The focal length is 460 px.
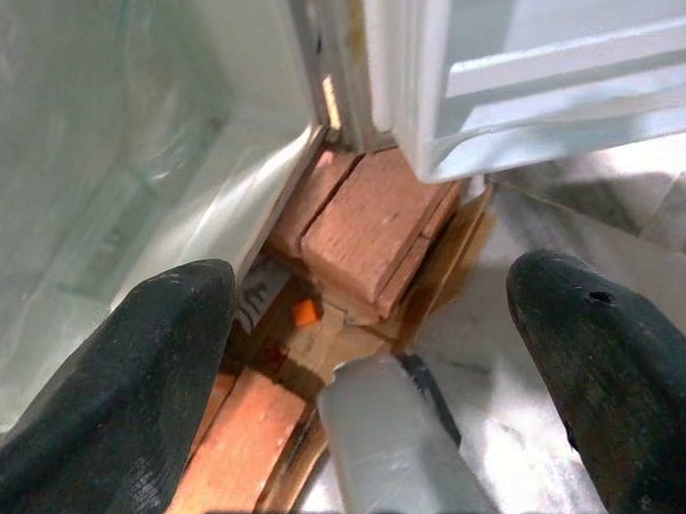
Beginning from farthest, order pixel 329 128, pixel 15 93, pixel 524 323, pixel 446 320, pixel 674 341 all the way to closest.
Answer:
1. pixel 446 320
2. pixel 329 128
3. pixel 15 93
4. pixel 524 323
5. pixel 674 341

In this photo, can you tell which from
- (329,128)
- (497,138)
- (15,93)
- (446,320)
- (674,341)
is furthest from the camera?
(446,320)

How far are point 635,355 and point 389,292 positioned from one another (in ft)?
1.548

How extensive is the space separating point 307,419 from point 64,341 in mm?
298

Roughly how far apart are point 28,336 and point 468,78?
1.266 feet

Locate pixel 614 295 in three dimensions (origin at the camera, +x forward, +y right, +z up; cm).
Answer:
(7.3, 4.4, -0.6)

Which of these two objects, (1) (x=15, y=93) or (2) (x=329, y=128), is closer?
(1) (x=15, y=93)

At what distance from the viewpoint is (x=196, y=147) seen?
0.463 metres

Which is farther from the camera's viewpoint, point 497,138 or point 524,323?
point 497,138

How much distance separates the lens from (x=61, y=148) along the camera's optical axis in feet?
1.101

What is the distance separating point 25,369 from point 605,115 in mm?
516

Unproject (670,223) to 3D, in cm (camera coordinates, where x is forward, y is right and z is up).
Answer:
(67.0, 48.3, 5.0)

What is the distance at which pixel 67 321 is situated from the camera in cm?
40.3

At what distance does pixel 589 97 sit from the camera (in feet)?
1.148

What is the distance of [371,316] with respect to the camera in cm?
60.9

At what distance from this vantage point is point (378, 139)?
1.513 ft

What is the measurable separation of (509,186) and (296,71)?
426mm

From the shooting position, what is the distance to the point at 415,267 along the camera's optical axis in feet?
1.866

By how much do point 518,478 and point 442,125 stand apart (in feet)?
1.581

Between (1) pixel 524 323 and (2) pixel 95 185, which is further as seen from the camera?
(2) pixel 95 185

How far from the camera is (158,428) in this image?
0.221 ft

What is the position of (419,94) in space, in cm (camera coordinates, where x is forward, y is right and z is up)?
(28.6, 4.8, 10.1)

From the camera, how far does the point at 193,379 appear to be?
78 mm
